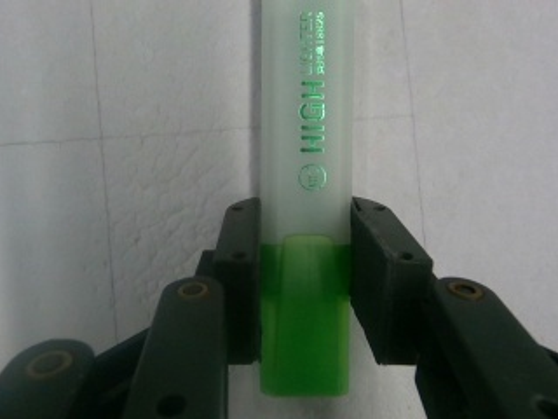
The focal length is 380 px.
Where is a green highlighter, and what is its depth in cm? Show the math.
Location: (306, 25)
Edges: (262, 197), (349, 198)
Span in the image = sqrt((349 - 262)^2 + (198 - 197)^2) = 87 px
Real span: about 2.0 cm
Depth = focal length * real span / span in the image = 380 * 2.0 / 87 = 8.7 cm
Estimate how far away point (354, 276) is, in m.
0.085
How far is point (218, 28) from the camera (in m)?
0.111
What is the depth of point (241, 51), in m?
0.111
